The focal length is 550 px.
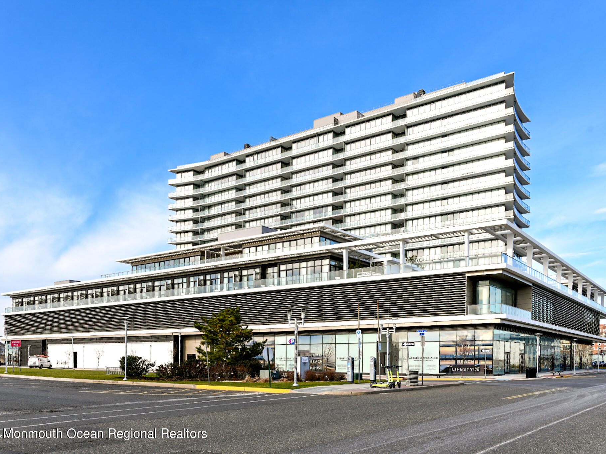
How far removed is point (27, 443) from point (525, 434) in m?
11.8

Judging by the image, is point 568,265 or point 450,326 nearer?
point 450,326

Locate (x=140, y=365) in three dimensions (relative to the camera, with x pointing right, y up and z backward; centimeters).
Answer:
(-1357, -1159, -4629)

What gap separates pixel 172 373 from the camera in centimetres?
4239

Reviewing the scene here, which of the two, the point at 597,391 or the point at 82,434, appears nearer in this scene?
the point at 82,434

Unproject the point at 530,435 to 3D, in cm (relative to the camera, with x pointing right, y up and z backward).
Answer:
(544, -499, -1322)

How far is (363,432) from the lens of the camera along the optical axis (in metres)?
14.1

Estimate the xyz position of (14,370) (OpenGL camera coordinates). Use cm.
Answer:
(-3455, -1723, -6605)

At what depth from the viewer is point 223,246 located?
74.5 meters

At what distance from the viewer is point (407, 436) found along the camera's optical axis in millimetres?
13227

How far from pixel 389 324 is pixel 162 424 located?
1510 inches

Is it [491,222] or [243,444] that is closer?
[243,444]

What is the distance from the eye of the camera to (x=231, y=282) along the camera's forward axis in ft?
233

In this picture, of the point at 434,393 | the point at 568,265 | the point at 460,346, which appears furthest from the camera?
the point at 568,265

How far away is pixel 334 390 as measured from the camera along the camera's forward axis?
3063 cm

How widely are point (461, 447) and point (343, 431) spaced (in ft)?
12.0

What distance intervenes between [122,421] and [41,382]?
3221cm

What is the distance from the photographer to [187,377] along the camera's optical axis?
138 feet

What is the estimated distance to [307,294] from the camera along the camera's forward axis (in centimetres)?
6016

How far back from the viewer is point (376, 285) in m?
55.0

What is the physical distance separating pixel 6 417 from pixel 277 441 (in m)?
10.7

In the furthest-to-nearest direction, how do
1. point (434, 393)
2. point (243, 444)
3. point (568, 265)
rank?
point (568, 265) → point (434, 393) → point (243, 444)

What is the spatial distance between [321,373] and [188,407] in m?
21.1
